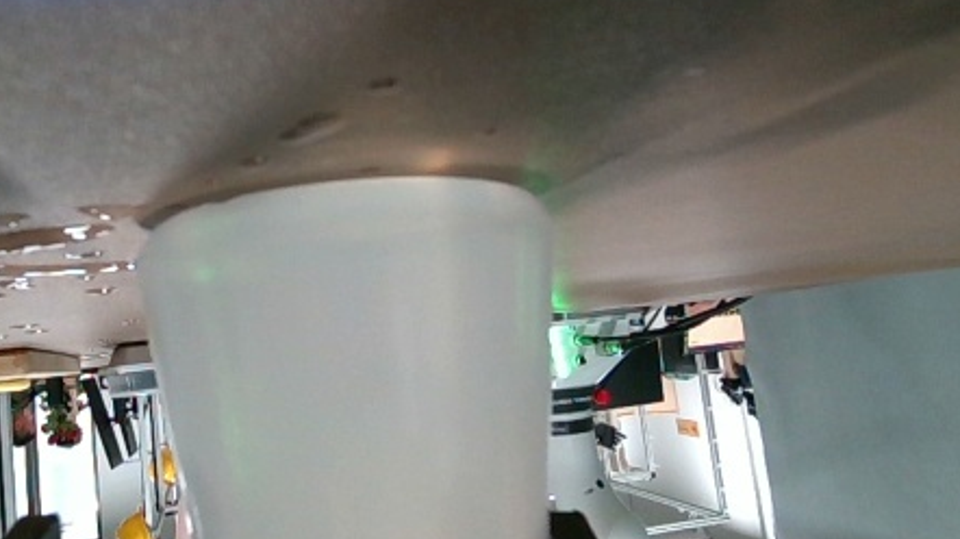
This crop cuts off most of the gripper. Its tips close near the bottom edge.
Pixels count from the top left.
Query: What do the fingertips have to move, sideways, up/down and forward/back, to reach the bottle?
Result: Right by 0.9 cm, up by 3.4 cm, back by 4.9 cm.
